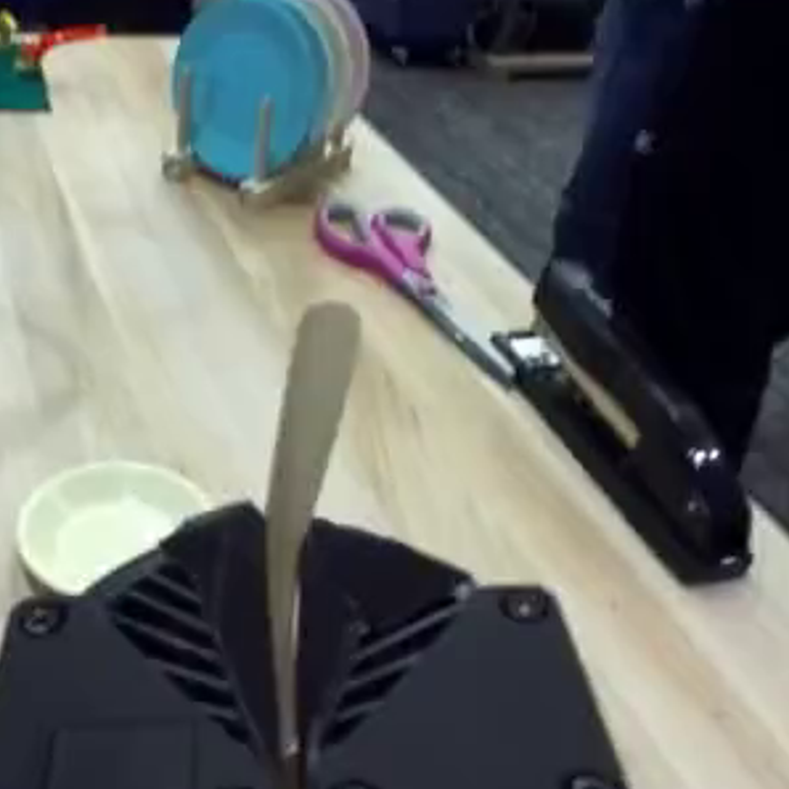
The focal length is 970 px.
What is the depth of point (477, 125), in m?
3.34
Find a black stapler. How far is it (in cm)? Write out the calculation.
Position in the image: (631, 430)
Edge pixels: (538, 314), (746, 568)
Apparent size = √((746 − 538)² + (568 − 314)²) = 328 px
Real size ≈ 16.1 cm
Depth = focal length × real size ÷ apparent size = 970 × 16.1 ÷ 328 = 47.6 cm
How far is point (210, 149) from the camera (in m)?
0.67
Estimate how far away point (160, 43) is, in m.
0.91
